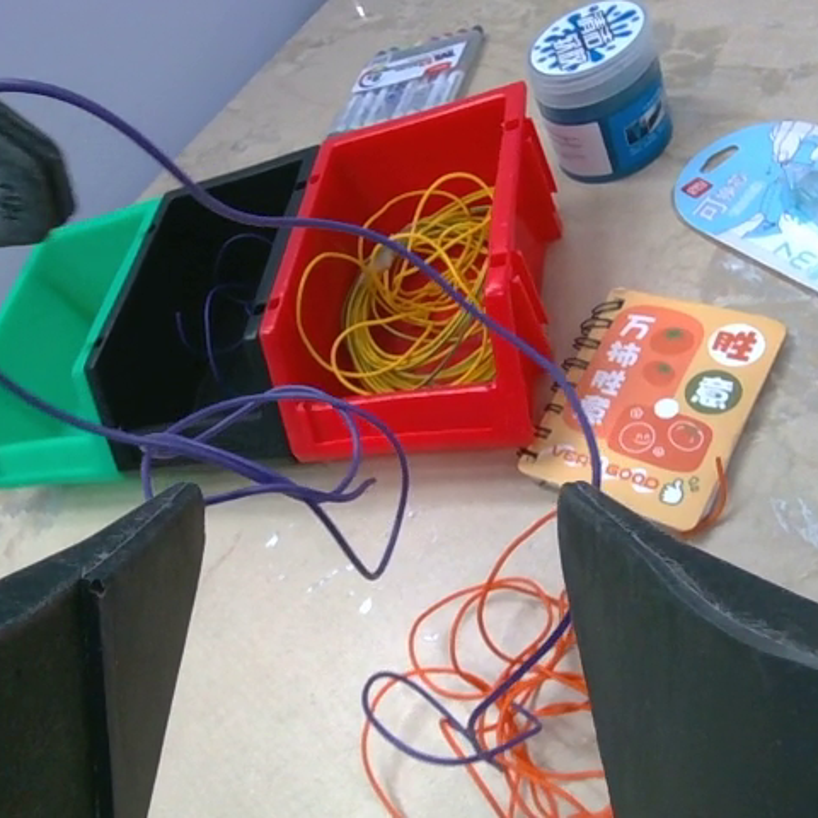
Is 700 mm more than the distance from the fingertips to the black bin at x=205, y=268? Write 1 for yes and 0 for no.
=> 1
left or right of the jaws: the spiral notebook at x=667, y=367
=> right
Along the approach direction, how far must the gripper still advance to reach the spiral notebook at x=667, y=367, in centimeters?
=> 13.7 cm
